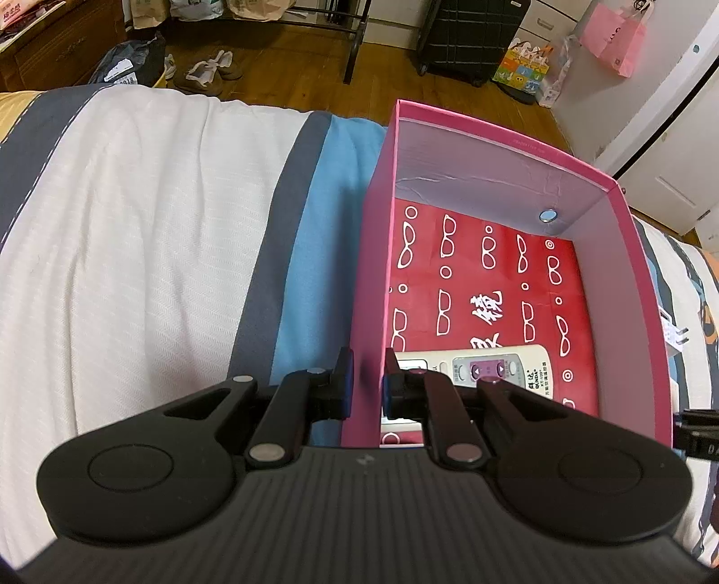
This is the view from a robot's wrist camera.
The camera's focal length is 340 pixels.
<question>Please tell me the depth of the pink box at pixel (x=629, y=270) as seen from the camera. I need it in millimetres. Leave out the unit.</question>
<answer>201</answer>
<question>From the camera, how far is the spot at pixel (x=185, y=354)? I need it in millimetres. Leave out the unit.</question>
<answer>199</answer>
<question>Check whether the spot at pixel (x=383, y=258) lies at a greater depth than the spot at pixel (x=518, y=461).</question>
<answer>yes</answer>
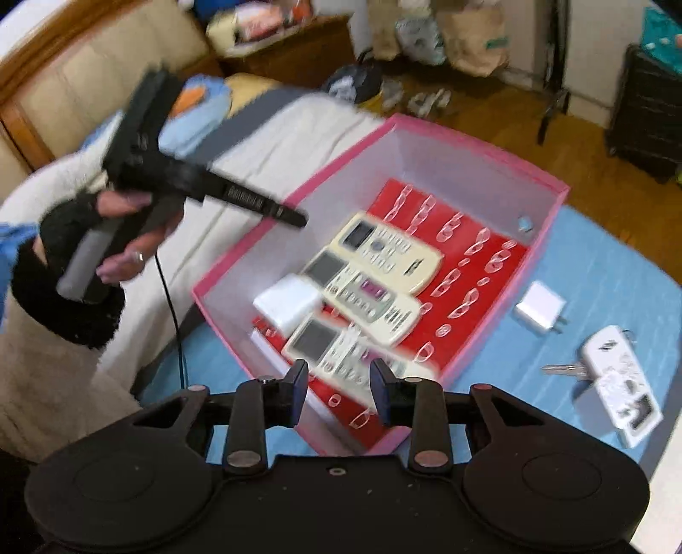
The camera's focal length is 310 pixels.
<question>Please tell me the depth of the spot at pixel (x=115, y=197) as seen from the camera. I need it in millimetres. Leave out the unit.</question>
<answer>162</answer>
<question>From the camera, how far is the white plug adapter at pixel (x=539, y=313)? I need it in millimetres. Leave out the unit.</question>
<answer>258</answer>
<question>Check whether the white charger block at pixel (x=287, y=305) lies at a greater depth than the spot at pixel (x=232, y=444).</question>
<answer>yes</answer>
